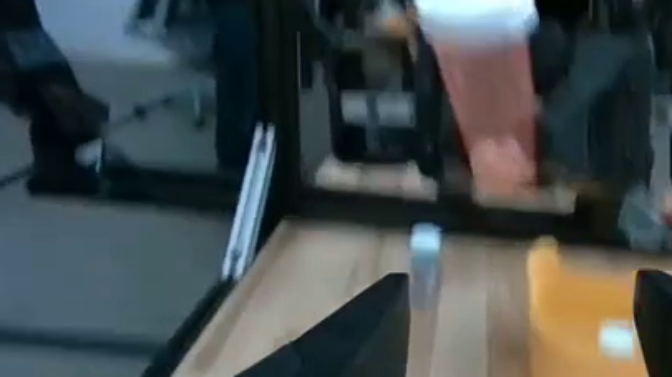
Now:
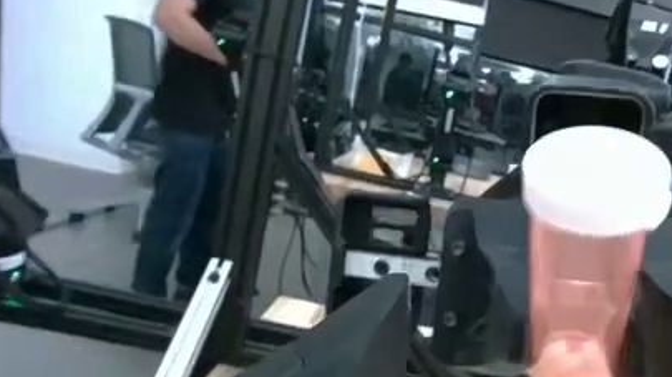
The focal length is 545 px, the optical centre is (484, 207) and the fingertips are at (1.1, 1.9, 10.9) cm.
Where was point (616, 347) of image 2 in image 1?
[530, 140]
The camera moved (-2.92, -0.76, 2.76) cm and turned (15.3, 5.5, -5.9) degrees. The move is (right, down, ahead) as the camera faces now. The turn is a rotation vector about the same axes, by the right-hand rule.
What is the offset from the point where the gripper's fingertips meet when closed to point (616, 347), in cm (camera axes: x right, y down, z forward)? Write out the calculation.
Same point in image 1: (530, 140)
Lens distortion: small
Corrected for the turn = (530, 140) rotated by (-15.3, -5.5, 5.9) degrees = (477, 289)
Parallax in x = 477 − 616 = -139 px
Pixels from centre = 477 − 484 = -7 px
Depth = (focal length × move right − pixels from centre × move ahead) / parallax = (545 × (-2.92) − (-7) × 2.76) / (-139) = (-1591.4 − (-19.32)) / (-139) = -1572.08 / (-139) = 11.3 cm
Right of the camera = (x − centre x) × depth / focal length = (616 − 484) × 11.3 / 545 = 2.7 cm
Down from the camera = (y − centre y) × depth / focal length = (347 − 207) × 11.3 / 545 = 2.9 cm
Offset = (right, down, depth) − fingertips = (2.7, 2.9, 11.3) − (1.1, 1.9, 10.9) = (1.6, 1.0, 0.4) cm
If I closed now, would that point be between the fingertips? maybe
